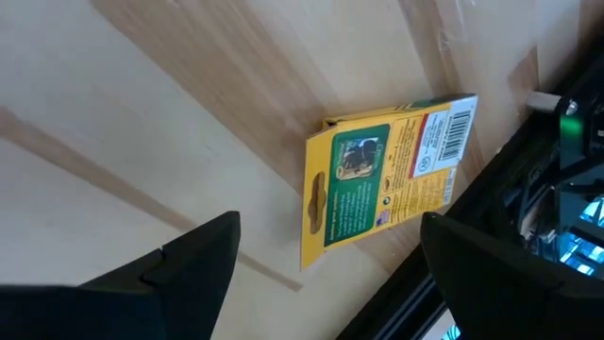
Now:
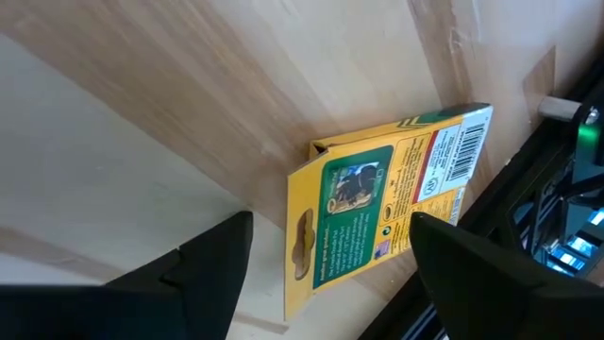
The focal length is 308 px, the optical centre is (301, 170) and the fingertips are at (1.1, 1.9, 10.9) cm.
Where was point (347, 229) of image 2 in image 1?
[353, 195]
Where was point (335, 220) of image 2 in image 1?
[342, 185]
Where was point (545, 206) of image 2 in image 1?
[535, 193]
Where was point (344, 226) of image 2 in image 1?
[350, 192]
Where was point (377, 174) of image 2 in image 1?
[376, 148]
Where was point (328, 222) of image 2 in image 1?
[337, 186]
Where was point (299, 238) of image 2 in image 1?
[314, 195]
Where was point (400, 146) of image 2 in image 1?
[396, 125]
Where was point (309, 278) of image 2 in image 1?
[321, 235]
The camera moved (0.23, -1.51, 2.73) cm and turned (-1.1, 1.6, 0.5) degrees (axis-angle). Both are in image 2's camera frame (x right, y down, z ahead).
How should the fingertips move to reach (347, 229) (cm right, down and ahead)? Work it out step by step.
Match in image 1: (353, 195)
Lens distortion: small
With the camera's turn undone = (353, 195) rotated by (1.1, -1.6, -0.5) degrees = (344, 189)
Shift in y = 189 - 229 = -40 px
Pixels from centre = 189 - 170 = 19 px
Depth = (focal length * move down - pixels from centre * move ahead) / shift = (308 * (-1.51) - 19 * 2.73) / (-40) = (-465.08 - 51.87) / (-40) = -516.95 / (-40) = 12.9 cm
Right of the camera = (x - centre x) * depth / focal length = (347 - 301) * 12.9 / 308 = 1.9 cm
Down from the camera = (y - centre y) * depth / focal length = (229 - 170) * 12.9 / 308 = 2.5 cm
From the fingertips = (right, down, depth) - fingertips = (1.9, 2.5, 12.9) - (1.1, 1.9, 10.9) = (0.8, 0.6, 2.0) cm
Would closing now pinch that exact spot? no
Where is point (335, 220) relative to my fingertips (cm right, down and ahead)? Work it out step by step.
Match in image 1: (342, 185)
Lens distortion: small
With the camera's turn undone = (342, 185) rotated by (1.1, -1.6, -0.5) degrees = (333, 179)
Shift in y = 179 - 220 = -41 px
Pixels from centre = 179 - 170 = 9 px
Depth = (focal length * move down - pixels from centre * move ahead) / shift = (308 * (-1.51) - 9 * 2.73) / (-41) = (-465.08 - 24.57) / (-41) = -489.65 / (-41) = 11.9 cm
Right of the camera = (x - centre x) * depth / focal length = (335 - 301) * 11.9 / 308 = 1.3 cm
Down from the camera = (y - centre y) * depth / focal length = (220 - 170) * 11.9 / 308 = 1.9 cm
From the fingertips = (right, down, depth) - fingertips = (1.3, 1.9, 11.9) - (1.1, 1.9, 10.9) = (0.2, 0.0, 1.0) cm
Would closing now pinch that exact spot? maybe
